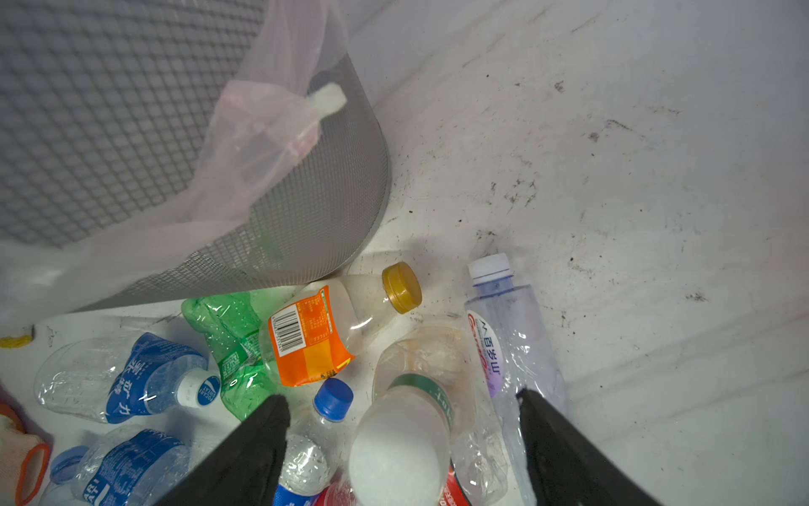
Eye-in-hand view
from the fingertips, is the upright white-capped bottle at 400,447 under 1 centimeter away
No
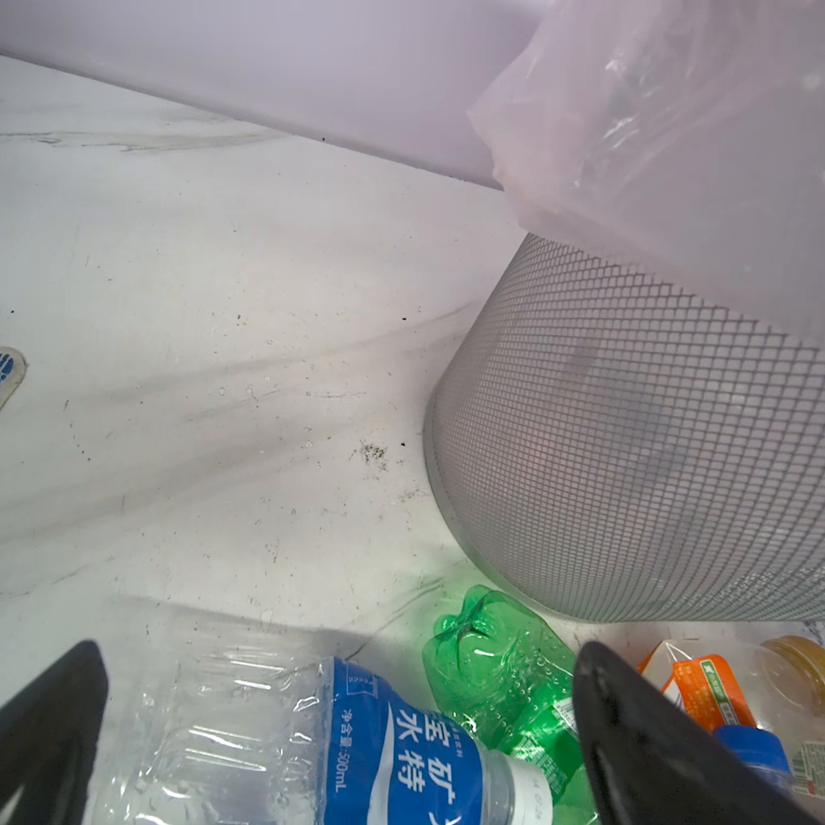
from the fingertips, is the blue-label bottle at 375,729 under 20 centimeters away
Yes
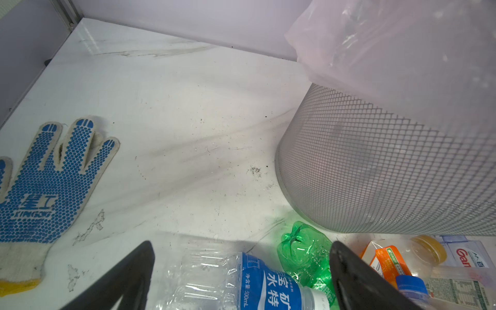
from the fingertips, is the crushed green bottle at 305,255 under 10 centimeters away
No
